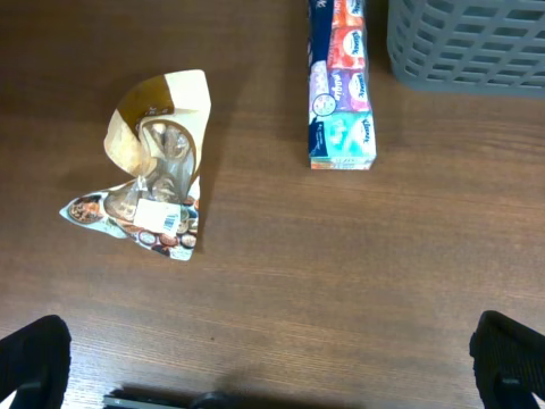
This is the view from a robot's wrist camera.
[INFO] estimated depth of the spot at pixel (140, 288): 44.1 cm
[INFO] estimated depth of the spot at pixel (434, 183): 43.3 cm
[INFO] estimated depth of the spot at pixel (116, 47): 52.2 cm
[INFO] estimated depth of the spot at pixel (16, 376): 7.8 cm
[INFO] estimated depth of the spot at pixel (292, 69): 48.6 cm
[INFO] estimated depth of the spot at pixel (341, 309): 41.2 cm
